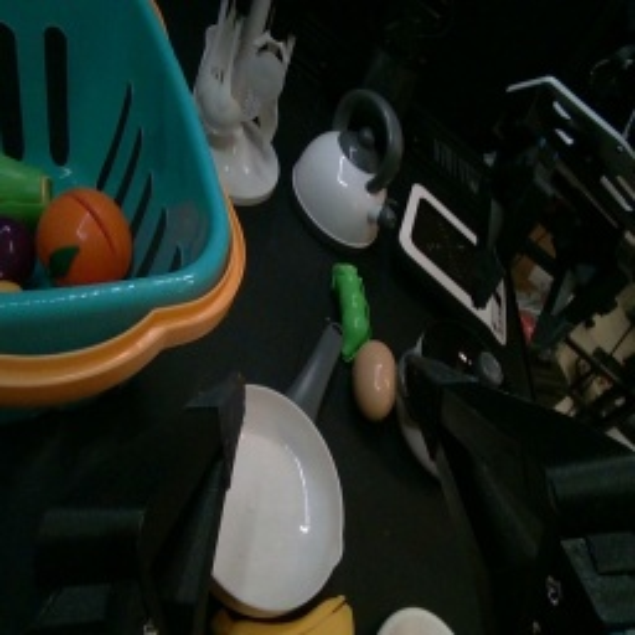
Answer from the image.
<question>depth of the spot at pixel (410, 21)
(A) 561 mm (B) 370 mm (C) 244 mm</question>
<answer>A</answer>
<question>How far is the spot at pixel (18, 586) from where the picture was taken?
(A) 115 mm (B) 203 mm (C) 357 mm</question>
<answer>B</answer>
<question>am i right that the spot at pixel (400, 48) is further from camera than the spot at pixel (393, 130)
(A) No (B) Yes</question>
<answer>B</answer>
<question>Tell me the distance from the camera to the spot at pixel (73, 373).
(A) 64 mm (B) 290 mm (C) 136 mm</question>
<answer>C</answer>
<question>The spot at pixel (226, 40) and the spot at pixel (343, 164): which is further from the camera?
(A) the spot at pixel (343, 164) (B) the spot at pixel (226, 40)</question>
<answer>A</answer>
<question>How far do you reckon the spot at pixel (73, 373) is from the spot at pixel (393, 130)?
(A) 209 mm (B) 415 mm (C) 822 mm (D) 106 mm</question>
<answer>B</answer>
